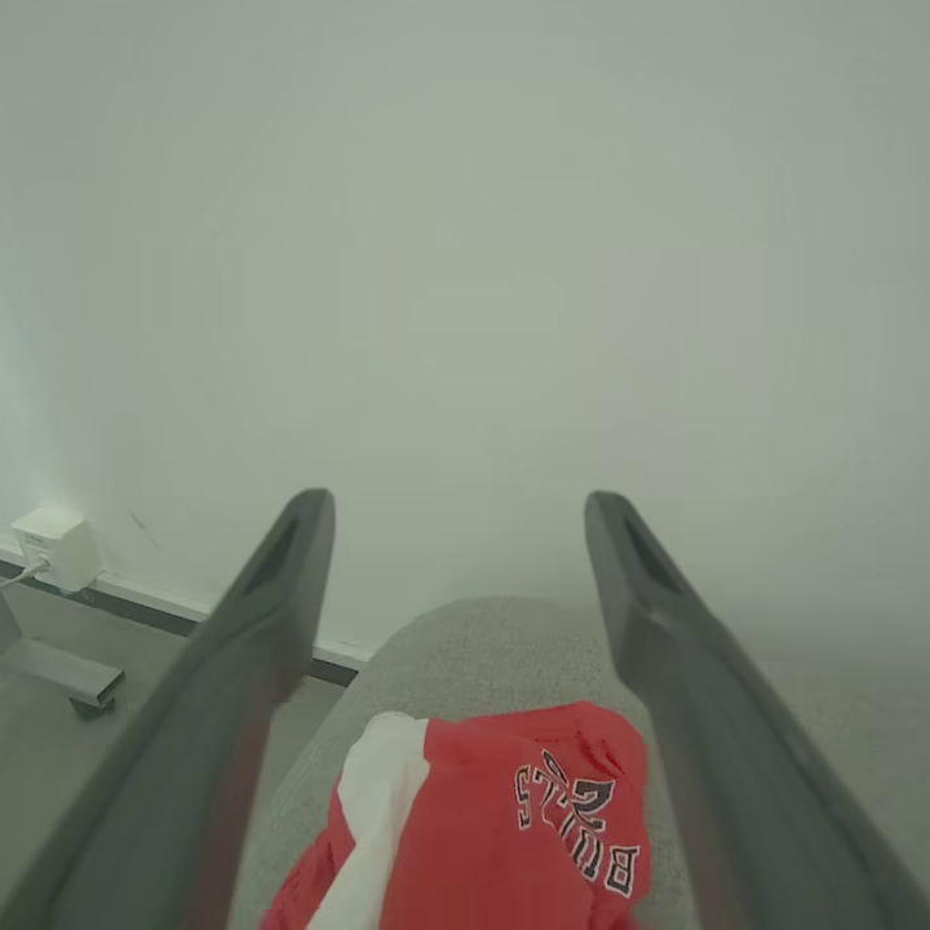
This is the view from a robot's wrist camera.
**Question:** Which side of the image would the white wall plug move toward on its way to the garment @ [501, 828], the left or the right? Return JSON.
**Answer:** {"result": "right"}

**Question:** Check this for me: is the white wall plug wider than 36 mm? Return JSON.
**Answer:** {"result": true}

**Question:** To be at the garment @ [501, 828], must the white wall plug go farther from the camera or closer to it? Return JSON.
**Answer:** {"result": "closer"}

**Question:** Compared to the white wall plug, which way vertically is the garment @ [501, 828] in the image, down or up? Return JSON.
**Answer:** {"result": "down"}

